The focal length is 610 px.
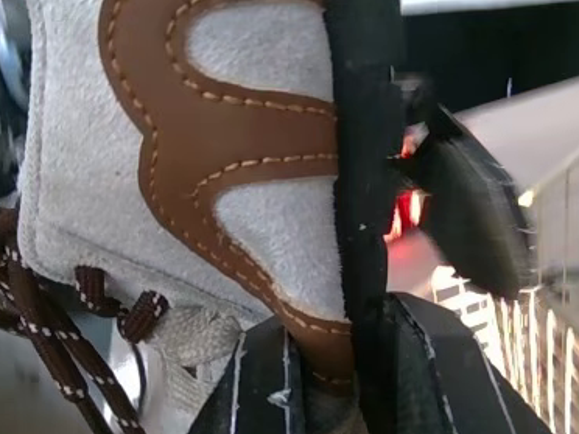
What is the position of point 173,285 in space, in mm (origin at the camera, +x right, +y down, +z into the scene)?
(-18, 11, 95)

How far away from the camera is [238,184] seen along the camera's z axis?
0.284 feet

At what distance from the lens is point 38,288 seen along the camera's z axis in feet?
0.371

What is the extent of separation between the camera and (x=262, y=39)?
0.083 metres

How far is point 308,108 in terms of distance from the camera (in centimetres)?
8.6

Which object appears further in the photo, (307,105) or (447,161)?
(447,161)

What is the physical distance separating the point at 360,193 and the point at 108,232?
4.2 cm

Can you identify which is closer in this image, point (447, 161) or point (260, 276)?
point (260, 276)

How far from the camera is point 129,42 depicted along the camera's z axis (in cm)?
8.1

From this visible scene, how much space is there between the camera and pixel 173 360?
102mm

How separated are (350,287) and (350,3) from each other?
3.9 centimetres

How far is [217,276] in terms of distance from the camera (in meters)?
0.092

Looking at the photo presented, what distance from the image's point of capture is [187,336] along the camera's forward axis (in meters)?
0.099

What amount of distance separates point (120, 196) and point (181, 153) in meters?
0.015

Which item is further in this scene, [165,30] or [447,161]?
[447,161]

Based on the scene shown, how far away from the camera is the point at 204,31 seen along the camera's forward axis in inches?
3.17

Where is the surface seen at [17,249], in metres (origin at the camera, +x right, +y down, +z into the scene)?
(-0.050, 0.006, 0.111)

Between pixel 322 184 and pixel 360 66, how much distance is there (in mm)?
17

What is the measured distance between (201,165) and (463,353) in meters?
0.043

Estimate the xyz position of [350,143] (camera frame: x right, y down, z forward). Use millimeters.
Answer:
(9, -10, 88)

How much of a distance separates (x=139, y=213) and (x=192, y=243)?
10 mm
